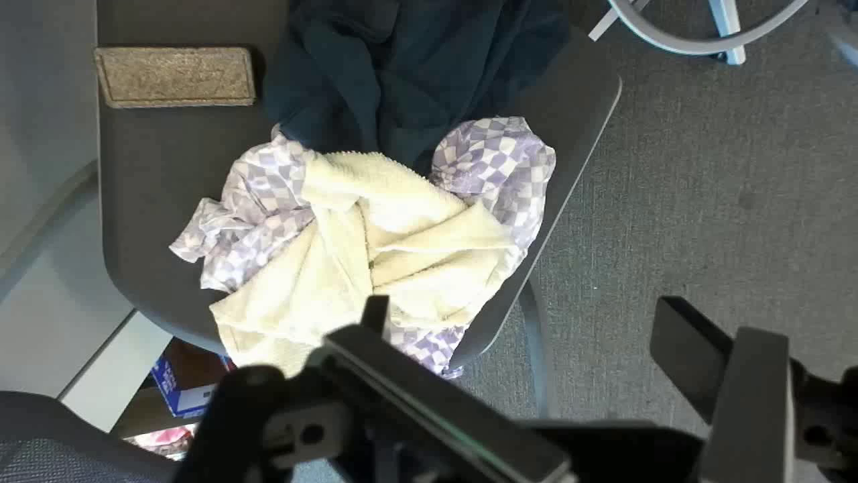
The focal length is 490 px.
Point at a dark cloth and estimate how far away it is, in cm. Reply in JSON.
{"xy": [409, 74], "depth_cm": 42.4}
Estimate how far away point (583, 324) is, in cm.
150.2
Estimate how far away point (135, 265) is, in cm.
51.7
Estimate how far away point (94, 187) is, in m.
0.516
